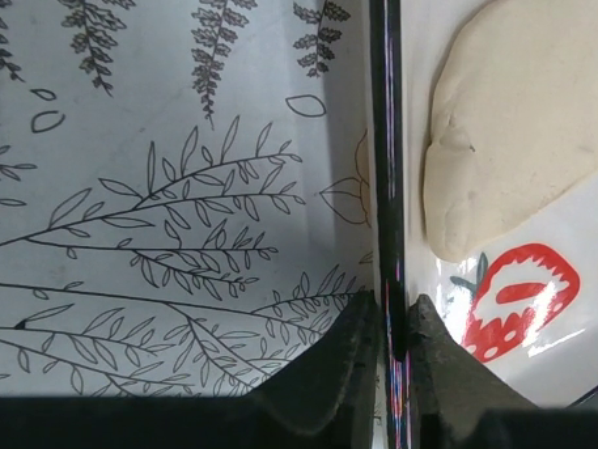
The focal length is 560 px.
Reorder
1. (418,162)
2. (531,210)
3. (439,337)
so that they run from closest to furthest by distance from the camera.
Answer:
(439,337), (418,162), (531,210)

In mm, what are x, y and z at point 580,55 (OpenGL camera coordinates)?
(74, 45, -138)

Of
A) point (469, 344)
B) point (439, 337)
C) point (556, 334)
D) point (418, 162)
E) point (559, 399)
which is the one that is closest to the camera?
point (439, 337)

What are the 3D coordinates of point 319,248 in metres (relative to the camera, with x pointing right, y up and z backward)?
(0.006, -0.006, -0.136)

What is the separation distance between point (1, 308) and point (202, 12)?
63 millimetres

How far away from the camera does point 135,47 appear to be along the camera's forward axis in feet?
0.324

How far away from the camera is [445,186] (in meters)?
0.133

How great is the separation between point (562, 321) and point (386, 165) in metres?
0.126

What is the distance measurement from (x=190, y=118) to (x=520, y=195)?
0.300ft

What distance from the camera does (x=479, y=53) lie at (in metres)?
0.122

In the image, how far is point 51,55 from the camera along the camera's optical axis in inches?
3.73

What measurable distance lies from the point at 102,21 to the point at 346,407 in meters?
0.070

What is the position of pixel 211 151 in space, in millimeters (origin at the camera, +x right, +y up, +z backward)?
(-16, 14, -113)

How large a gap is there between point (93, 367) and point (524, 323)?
0.450ft

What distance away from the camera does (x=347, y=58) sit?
116 mm

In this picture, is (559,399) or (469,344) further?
(559,399)

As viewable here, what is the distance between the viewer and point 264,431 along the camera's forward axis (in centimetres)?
3.5

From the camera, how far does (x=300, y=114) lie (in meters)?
0.117

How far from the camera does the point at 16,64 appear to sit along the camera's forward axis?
9.3 cm

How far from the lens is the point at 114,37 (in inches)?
3.81

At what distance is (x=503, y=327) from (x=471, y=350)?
0.014 metres
